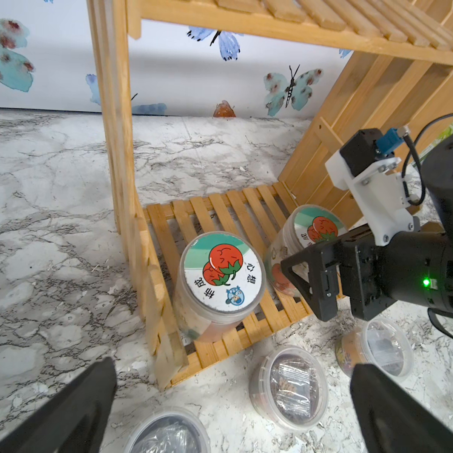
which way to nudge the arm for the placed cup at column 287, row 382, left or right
Right.
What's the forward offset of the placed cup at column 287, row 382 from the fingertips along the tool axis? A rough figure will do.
10 cm more.
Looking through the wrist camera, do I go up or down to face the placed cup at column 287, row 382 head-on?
Needs to go down.
